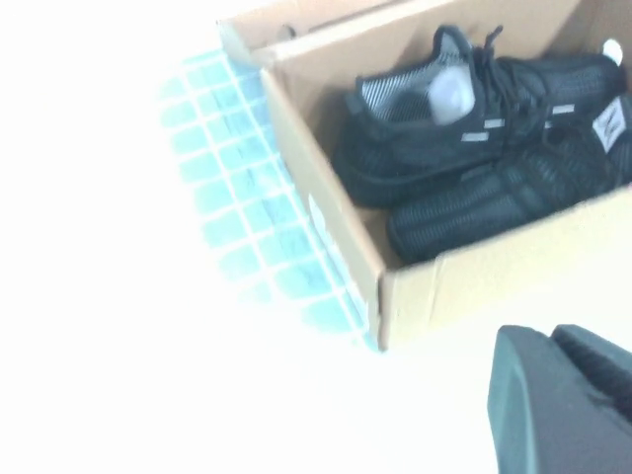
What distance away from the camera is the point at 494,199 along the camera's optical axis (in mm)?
480

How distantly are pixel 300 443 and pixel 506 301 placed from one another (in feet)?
0.642

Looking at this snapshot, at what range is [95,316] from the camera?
512 millimetres

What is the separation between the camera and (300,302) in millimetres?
498

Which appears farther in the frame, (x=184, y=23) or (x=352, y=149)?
(x=184, y=23)

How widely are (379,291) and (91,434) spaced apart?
0.251 metres

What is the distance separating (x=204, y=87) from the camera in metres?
0.647

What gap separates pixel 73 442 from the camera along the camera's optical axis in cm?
45.6

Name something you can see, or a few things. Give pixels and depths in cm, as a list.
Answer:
- shoes (474,148): 48.7 cm
- box (494,277): 44.0 cm

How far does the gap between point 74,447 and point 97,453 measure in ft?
0.063

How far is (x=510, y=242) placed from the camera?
398 millimetres

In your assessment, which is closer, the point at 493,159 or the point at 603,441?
the point at 603,441

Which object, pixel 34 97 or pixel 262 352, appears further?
pixel 34 97

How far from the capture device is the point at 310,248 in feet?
1.724

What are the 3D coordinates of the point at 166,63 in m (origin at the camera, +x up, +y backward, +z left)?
(0.204, -0.672, 0.163)

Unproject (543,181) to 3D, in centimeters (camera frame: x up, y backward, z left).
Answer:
(5.1, -48.2, -18.6)

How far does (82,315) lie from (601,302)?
42.5cm

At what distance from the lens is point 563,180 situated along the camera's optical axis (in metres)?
0.480
